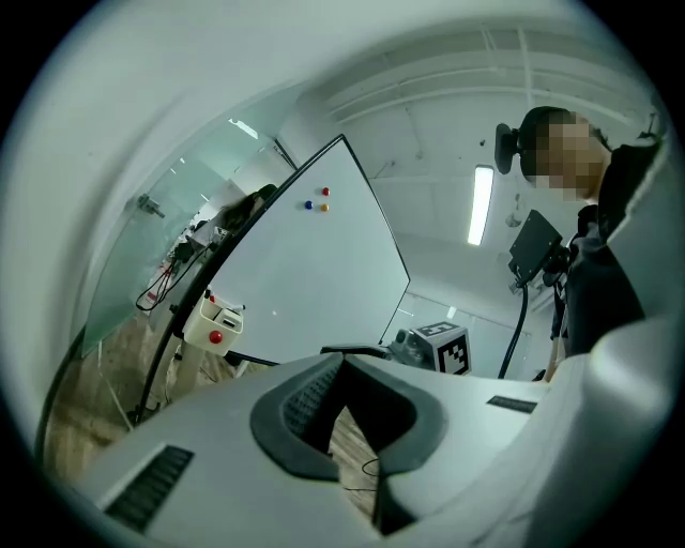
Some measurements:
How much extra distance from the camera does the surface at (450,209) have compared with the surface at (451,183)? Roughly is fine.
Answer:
0.4 metres
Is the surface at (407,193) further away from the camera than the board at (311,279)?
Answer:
yep
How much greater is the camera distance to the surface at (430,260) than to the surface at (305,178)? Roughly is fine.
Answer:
3.0 metres
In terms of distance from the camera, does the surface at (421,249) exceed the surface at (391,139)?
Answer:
yep
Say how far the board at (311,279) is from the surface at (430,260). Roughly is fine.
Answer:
3.6 metres
